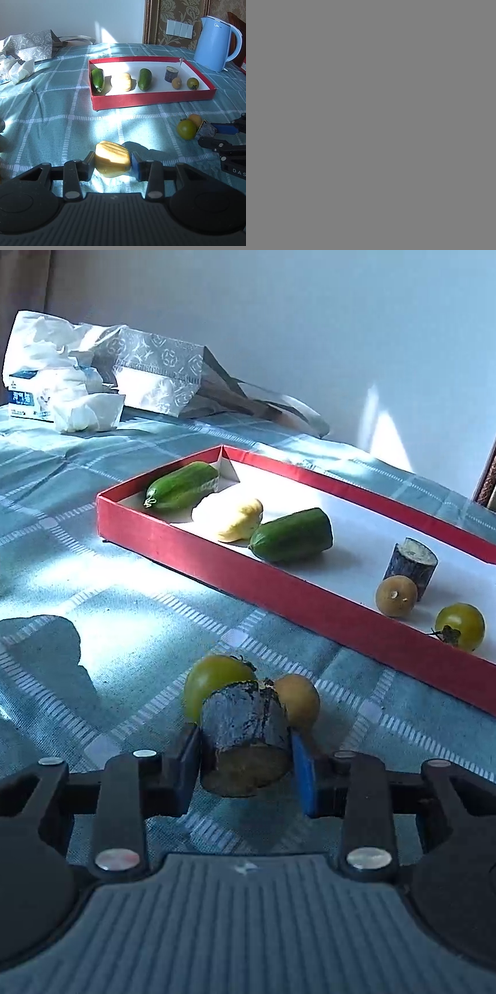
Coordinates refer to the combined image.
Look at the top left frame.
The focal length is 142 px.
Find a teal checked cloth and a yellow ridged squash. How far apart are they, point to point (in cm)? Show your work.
Teal checked cloth: pixel (46, 106), depth: about 28.3 cm
Yellow ridged squash: pixel (111, 160), depth: about 13.8 cm
Gap across the image: about 16.1 cm
Depth gap = 28.3 - 13.8 = 14.5 cm
Total distance = sqrt(gap across the image^2 + depth gap^2) = sqrt(16.1^2 + 14.5^2) = 21.7 cm
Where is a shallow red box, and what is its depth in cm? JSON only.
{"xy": [148, 98], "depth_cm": 27.2}
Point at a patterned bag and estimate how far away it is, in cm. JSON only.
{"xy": [31, 45], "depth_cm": 42.0}
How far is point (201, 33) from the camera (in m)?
0.431
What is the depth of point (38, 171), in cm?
8.2
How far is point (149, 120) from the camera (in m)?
0.262
